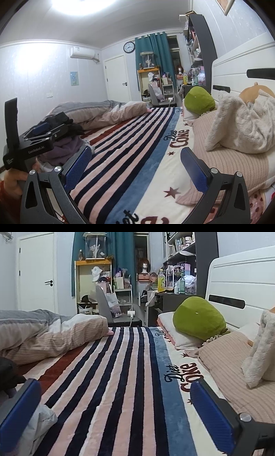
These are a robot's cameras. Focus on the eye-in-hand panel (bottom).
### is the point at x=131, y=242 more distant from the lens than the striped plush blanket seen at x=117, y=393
yes

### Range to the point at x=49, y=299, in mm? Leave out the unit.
2986

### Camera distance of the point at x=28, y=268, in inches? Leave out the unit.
108.3

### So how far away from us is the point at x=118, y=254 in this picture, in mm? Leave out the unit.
2777

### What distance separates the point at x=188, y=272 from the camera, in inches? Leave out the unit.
82.7

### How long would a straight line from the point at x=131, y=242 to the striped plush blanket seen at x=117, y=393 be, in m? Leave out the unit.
2.888

